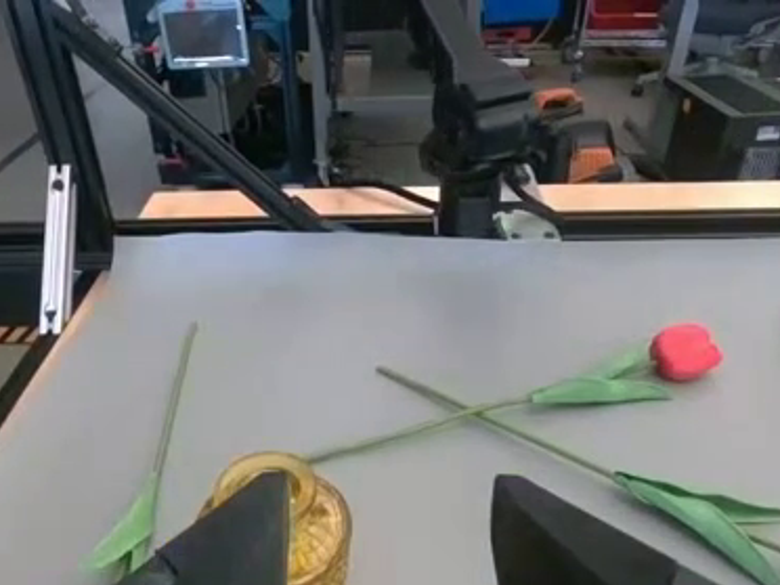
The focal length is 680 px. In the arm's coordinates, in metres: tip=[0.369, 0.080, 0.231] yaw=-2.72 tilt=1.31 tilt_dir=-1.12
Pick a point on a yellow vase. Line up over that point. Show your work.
Yellow vase: pixel (321, 521)
Spot straight below the gripper: below the image
Error right in the image ~ -0.031 m
Error up in the image ~ 0.129 m
Image right, in the arm's axes = (cos(yaw), sin(yaw)) = (cos(-2.72), sin(-2.72)) = (-0.912, -0.409)
Image up, in the arm's axes = (-sin(yaw), cos(yaw)) = (0.409, -0.912)
Move = error right * image right + error up * image up = -0.031 * (-0.912, -0.409) + 0.129 * (0.409, -0.912) = (0.081, -0.105) m
New position = tip + move = (0.369, 0.080) + (0.081, -0.105) = (0.450, -0.025) m
Length of the move = sqrt(0.081**2 + (-0.105)**2) = 0.133 m
Already lined up (within 0.02 m)? 0.133 >= 0.02, so no
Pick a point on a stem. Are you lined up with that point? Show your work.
Stem: pixel (409, 384)
Spot straight below the gripper: below the image
Error right in the image ~ 0.024 m
Error up in the image ~ 0.326 m
Image right, in the arm's axes = (cos(yaw), sin(yaw)) = (cos(-2.72), sin(-2.72)) = (-0.912, -0.409)
Image up, in the arm's axes = (-sin(yaw), cos(yaw)) = (0.409, -0.912)
Move = error right * image right + error up * image up = 0.024 * (-0.912, -0.409) + 0.326 * (0.409, -0.912) = (0.111, -0.307) m
New position = tip + move = (0.369, 0.080) + (0.111, -0.307) = (0.480, -0.227) m
Length of the move = sqrt(0.111**2 + (-0.307)**2) = 0.326 m
Lined up (within 0.02 m)? 0.326 >= 0.02, so no
